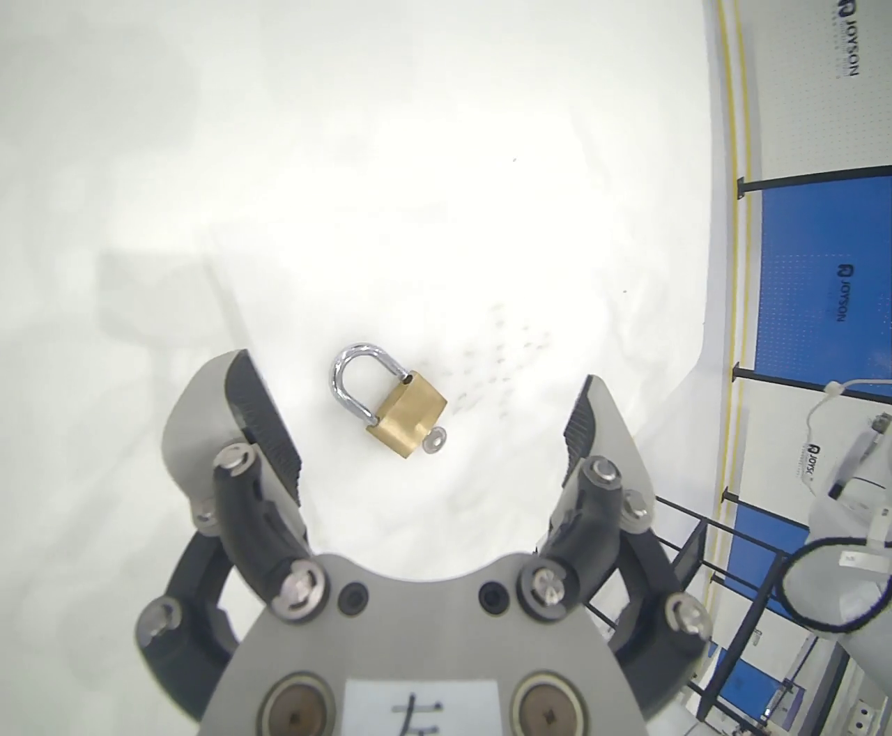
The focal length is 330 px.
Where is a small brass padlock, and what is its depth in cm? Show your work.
Location: (404, 422)
Opposite edges: (367, 430), (413, 371)
Size in the image = sqrt((413 - 367)**2 + (430 - 371)**2) = 75 px
Actual size ~ 4.5 cm
Distance from the camera = focal length * actual size / size in the image = 330 * 4.5 / 75 = 19.8 cm
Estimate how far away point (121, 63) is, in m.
0.109
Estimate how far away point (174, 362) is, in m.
0.142
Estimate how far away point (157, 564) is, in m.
0.154
